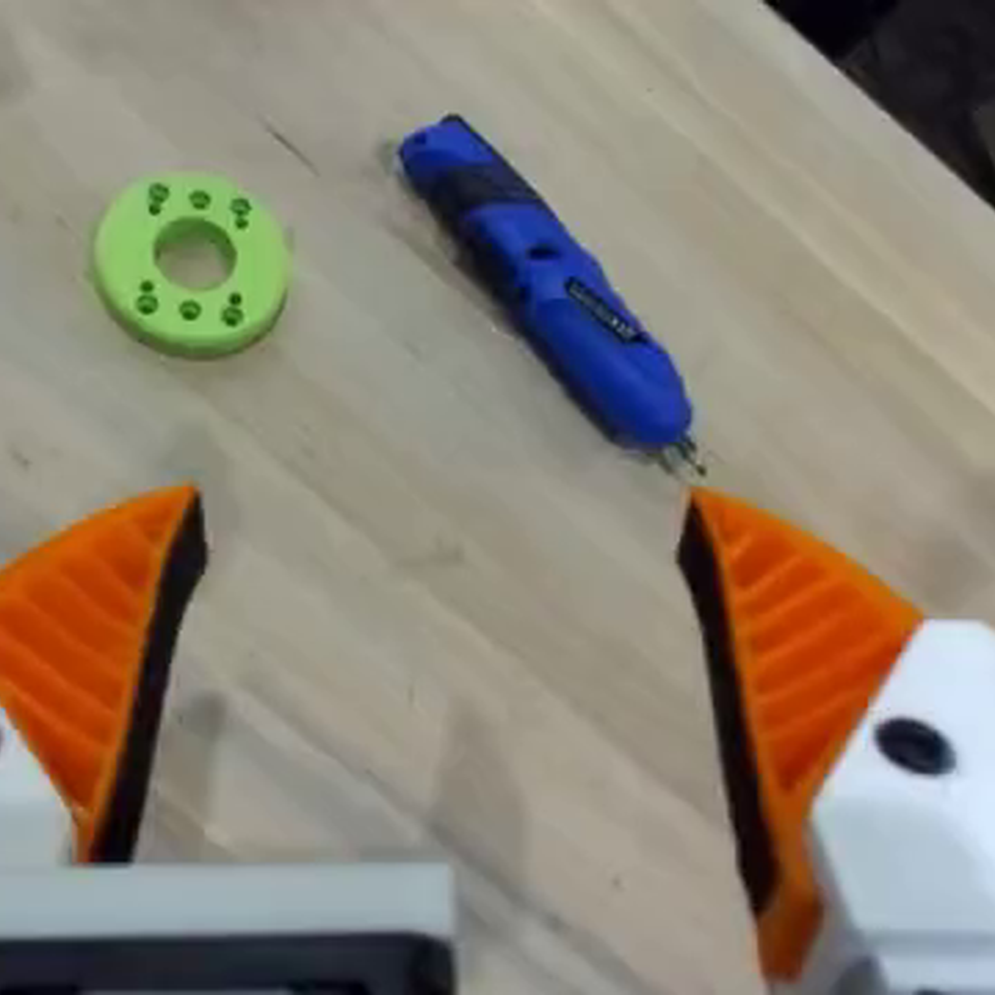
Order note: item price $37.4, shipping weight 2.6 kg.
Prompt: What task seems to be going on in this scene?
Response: A gripper seems to be getting ready to pick up an object from a wooden table.

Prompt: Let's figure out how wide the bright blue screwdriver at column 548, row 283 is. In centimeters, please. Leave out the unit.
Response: 5.2

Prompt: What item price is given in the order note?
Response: The price is $37.4.

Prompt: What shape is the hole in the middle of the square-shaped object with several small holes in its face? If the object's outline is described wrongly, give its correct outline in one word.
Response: Round

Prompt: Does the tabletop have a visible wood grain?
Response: Yes, the tabletop has a visible wood grain.

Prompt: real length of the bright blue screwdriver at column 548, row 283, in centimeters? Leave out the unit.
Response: 22.3

